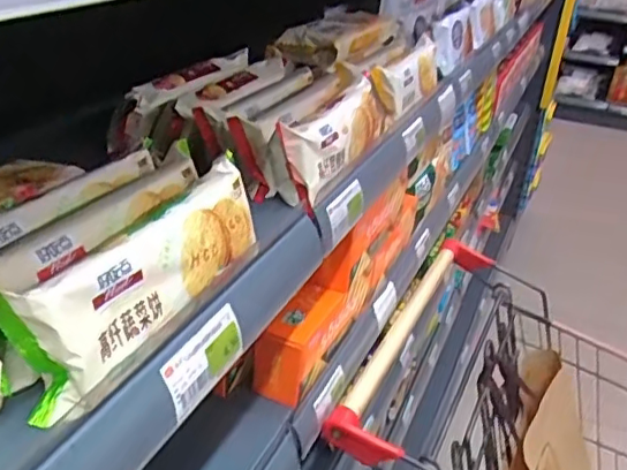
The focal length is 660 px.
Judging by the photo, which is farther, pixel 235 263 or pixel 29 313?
pixel 235 263

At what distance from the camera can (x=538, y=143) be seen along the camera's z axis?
2598mm

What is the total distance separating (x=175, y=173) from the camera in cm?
47.6

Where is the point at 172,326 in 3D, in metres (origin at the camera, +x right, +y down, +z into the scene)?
(-0.085, 0.055, 0.398)

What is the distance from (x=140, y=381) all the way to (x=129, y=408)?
1.5cm

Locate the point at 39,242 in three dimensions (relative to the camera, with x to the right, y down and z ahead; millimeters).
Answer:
(-154, 4, 370)

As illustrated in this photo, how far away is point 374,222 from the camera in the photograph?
0.797 meters

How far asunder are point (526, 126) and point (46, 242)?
2247mm

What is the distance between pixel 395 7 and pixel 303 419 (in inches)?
25.45

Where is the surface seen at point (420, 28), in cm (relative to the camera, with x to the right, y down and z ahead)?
(16.5, -32.1, 102.9)

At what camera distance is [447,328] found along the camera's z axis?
5.611 feet

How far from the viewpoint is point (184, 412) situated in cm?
40.6

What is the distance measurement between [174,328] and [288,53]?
1.606 ft

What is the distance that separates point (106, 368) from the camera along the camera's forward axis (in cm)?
35.0

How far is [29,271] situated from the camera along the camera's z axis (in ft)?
1.164

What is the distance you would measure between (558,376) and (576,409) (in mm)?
70

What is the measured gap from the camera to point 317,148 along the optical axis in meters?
0.571

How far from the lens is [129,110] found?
627mm

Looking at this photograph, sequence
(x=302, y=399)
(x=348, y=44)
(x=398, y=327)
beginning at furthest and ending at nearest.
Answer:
(x=398, y=327)
(x=348, y=44)
(x=302, y=399)

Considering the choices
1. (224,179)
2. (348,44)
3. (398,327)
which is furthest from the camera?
(398,327)

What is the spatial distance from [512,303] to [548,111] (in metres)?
1.673

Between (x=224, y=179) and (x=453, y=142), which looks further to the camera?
(x=453, y=142)

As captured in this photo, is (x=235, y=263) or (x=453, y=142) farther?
(x=453, y=142)
